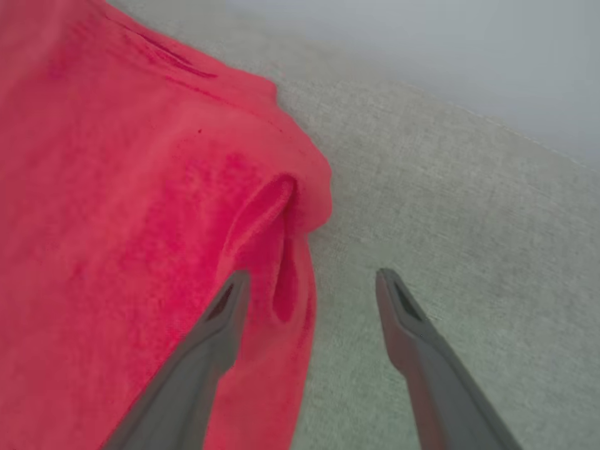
- camera to point 69,276 distance pls
Reply in plain English.
- I'd estimate 198 millimeters.
- Tell me the distance between the garment at 93,188 and point 159,229. Reply in plain English.
- About 57 millimeters apart.
- the depth at the garment at 93,188? Reply in plain English.
- About 214 millimeters from the camera.
- How far does point 191,129 lie from the point of view of this shot? Reply in plain English.
- Roughly 209 millimeters from the viewpoint.
- Is point 138,91 more distant from the camera than 100 millimeters? Return a boolean.
- true
- If I'm looking through this camera, how far away is point 159,229? Reply in plain English.
- I'd say 208 millimeters.
